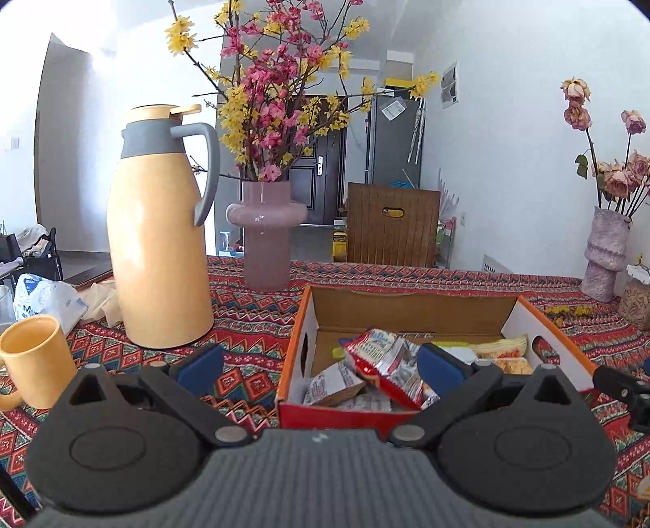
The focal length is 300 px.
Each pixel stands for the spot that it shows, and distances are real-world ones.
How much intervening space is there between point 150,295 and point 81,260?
3501 mm

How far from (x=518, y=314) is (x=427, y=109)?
2.889 metres

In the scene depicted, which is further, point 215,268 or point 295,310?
point 215,268

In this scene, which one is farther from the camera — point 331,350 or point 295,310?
point 295,310

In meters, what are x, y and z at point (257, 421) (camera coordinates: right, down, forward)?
(-0.061, 0.144, 0.262)

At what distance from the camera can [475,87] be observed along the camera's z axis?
5.004 feet

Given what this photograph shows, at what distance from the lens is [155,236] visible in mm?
317

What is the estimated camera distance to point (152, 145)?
297 mm

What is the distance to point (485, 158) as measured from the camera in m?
1.531

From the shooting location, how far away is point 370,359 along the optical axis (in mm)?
257

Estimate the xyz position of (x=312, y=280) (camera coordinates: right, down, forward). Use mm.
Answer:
(-17, 20, 621)

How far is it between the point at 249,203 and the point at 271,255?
102 millimetres

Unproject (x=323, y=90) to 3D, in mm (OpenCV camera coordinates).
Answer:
(33, -2687, 3970)

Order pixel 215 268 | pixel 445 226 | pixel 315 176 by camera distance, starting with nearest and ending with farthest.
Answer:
pixel 215 268 → pixel 445 226 → pixel 315 176

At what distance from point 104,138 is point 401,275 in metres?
3.376

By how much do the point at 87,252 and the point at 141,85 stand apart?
206.7 cm

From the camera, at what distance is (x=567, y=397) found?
2.41 inches

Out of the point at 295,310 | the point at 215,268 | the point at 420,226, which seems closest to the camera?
the point at 295,310

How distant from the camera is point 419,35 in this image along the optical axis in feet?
7.927

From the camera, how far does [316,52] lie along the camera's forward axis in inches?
16.15

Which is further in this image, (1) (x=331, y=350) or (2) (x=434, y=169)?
(2) (x=434, y=169)

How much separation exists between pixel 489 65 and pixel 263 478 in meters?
2.045

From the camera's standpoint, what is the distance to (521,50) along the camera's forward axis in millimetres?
947
